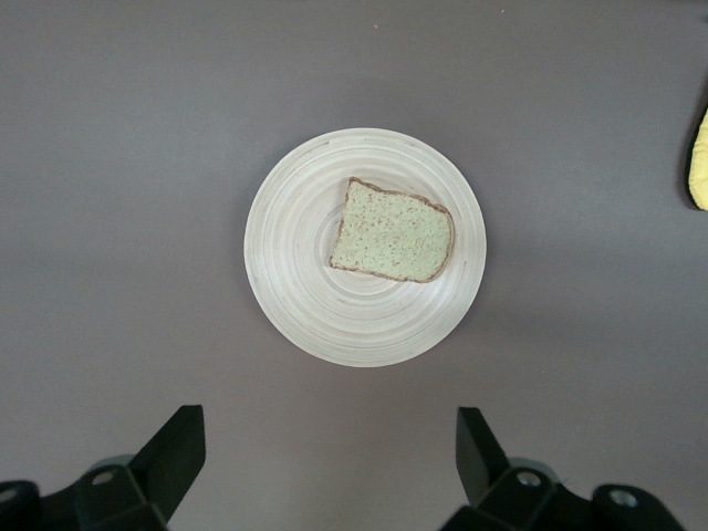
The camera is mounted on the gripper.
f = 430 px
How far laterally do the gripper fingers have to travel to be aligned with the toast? Right: 5.4 centimetres.
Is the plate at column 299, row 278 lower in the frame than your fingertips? No.
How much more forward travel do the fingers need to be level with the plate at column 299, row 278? 40.6 centimetres.
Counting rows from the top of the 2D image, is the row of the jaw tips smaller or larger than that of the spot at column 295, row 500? Smaller.
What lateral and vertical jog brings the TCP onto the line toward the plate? Left: 6.7 centimetres; up: 1.6 centimetres.
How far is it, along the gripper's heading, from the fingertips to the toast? 38.3 centimetres.
